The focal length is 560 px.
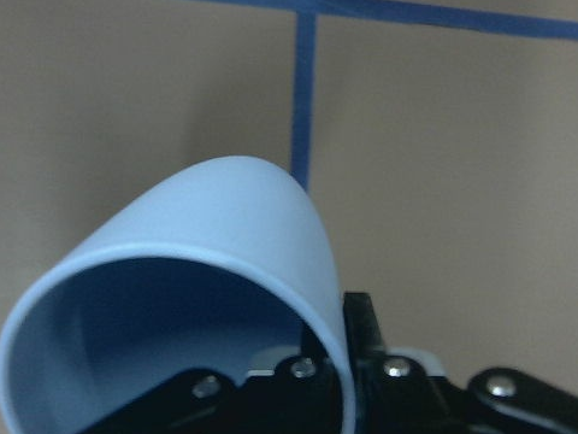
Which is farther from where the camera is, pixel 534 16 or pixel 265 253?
pixel 534 16

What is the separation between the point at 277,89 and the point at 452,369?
0.199 meters

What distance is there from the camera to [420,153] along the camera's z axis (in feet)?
0.953

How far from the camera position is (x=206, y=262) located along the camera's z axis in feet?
0.436

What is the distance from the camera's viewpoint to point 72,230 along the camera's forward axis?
0.836 ft

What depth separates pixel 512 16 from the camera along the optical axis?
0.281 metres

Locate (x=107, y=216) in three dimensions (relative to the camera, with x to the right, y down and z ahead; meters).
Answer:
(-0.082, 0.000, 0.257)

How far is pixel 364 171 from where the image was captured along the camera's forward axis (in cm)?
28.5

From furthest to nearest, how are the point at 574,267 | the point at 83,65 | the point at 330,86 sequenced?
the point at 574,267 > the point at 330,86 > the point at 83,65

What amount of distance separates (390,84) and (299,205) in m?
0.107

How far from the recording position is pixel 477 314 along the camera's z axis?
333 mm

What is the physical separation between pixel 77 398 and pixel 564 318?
0.298 m

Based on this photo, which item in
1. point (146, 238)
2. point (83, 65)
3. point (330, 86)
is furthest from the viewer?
point (330, 86)

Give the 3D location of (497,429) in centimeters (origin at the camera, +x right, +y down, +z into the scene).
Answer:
(3.8, 3.9, 10.4)

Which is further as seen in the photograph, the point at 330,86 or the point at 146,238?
the point at 330,86

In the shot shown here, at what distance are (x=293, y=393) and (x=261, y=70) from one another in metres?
0.179

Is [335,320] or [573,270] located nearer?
[335,320]

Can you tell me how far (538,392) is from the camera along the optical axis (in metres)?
0.104

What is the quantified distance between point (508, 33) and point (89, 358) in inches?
9.70

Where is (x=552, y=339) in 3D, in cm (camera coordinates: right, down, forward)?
(16.5, 7.6, 35.5)

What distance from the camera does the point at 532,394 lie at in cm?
10.3

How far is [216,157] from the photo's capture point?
0.260 m
